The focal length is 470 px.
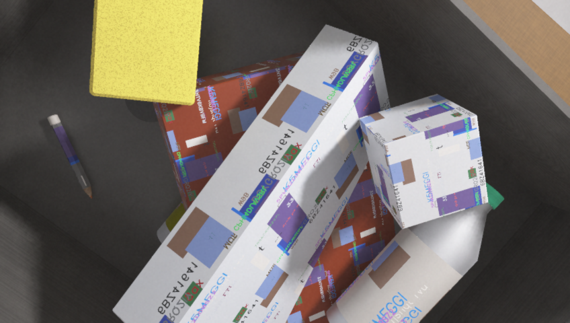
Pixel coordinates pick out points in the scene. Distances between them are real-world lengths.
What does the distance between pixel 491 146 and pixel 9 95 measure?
541 mm

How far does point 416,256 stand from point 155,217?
0.294 metres

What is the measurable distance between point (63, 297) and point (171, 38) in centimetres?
26.0

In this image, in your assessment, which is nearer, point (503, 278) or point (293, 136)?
point (293, 136)

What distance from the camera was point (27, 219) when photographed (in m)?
0.495

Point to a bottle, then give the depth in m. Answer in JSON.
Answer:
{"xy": [415, 268], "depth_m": 0.420}

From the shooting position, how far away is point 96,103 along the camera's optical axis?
1.689 ft

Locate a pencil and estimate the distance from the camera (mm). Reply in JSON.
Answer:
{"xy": [70, 154], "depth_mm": 510}

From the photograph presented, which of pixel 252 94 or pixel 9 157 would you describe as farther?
pixel 9 157

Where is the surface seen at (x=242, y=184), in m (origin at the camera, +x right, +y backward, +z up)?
(-0.031, -0.340, -0.017)

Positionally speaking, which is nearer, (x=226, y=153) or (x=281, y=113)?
(x=281, y=113)

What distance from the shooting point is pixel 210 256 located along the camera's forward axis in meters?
0.323

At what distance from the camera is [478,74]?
396 mm

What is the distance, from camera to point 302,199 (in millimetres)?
375

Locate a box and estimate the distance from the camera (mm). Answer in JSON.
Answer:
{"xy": [425, 159], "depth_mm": 337}

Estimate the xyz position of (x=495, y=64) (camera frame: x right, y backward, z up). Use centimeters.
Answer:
(16.1, -35.8, 7.4)

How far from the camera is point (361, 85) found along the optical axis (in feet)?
1.213

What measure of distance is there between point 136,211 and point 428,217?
1.096 ft

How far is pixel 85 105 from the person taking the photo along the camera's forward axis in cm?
51.4

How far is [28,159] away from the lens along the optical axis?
0.515 m
